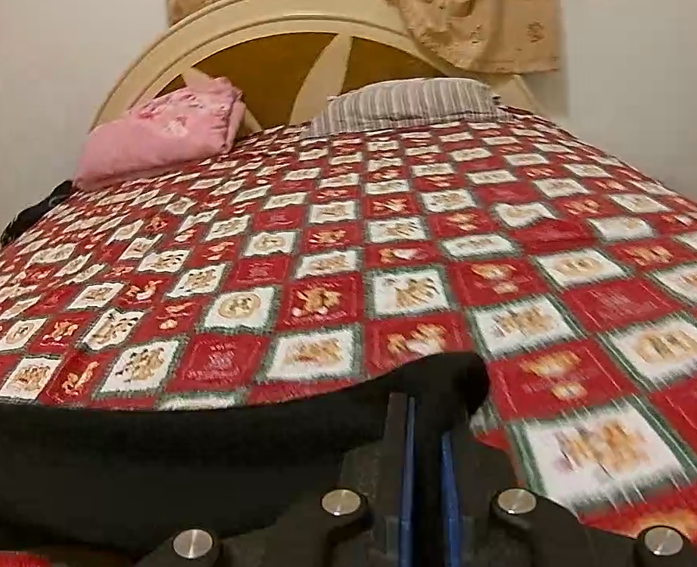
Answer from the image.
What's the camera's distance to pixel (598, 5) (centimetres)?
145.3 cm
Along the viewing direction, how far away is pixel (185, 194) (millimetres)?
1094 mm
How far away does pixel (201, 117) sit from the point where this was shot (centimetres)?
144.2 cm
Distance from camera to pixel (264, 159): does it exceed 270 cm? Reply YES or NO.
NO
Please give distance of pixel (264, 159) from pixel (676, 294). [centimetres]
111.0 cm
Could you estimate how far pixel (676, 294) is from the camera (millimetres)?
368 mm
